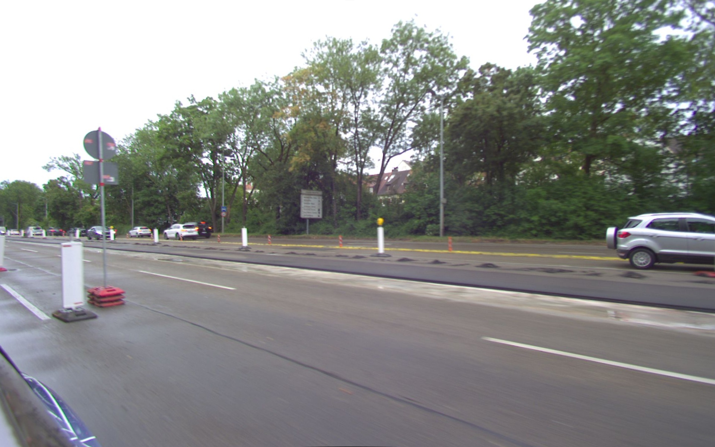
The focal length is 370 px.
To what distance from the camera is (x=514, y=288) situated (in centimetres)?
843

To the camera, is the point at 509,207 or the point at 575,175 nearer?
the point at 509,207

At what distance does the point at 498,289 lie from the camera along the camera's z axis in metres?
8.54

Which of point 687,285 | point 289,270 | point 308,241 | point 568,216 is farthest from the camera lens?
point 308,241

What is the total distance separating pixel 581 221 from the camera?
20435mm

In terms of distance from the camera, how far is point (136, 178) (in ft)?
190

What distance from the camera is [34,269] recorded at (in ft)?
48.4

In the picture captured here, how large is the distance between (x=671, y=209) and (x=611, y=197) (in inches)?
108

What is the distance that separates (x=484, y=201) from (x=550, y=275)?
50.8 ft

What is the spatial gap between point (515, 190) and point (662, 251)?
1388cm

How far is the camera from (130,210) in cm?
6520

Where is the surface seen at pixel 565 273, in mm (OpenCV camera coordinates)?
(5910, 1370, 10281)

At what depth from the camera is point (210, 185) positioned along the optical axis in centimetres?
4687

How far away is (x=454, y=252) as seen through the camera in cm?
1750

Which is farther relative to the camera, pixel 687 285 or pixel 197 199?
pixel 197 199

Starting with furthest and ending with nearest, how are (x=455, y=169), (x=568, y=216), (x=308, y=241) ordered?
(x=308, y=241) > (x=455, y=169) > (x=568, y=216)

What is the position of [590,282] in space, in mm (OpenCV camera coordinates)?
(5686, 1394, 8871)

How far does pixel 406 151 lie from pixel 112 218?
61.4 meters

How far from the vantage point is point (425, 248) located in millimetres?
22100

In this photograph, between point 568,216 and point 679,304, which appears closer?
point 679,304

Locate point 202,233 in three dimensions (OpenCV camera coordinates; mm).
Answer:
(-16806, 1250, 41760)

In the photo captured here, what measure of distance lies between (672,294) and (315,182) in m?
36.7

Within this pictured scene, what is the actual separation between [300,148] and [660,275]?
106ft
